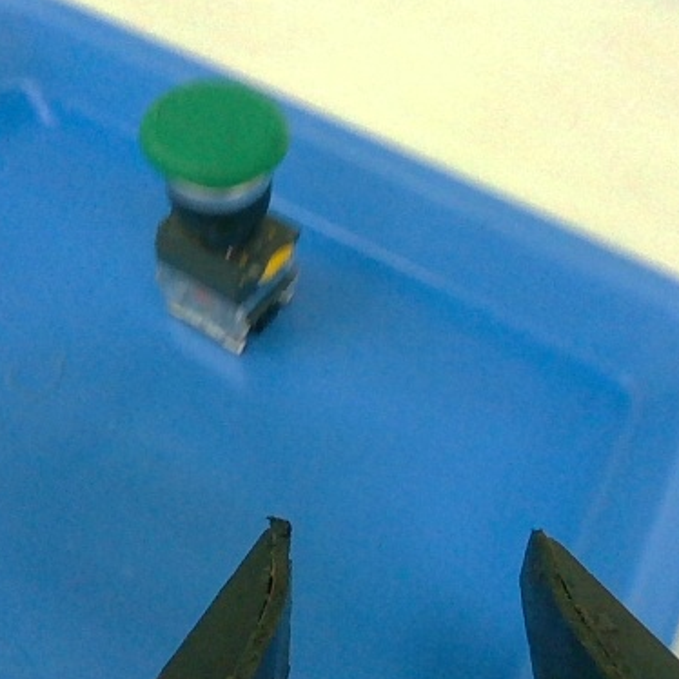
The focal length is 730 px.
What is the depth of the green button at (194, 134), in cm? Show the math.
Actual span ≈ 3.7 cm
Edges: (140, 134), (287, 134)
Span in the image = 287 − 140 = 147 px
Depth = focal length × actual span ÷ span in the image = 730 × 3.7 ÷ 147 = 18.4 cm
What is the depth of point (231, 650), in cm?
7.6
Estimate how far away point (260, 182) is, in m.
0.185
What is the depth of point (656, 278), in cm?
23.3
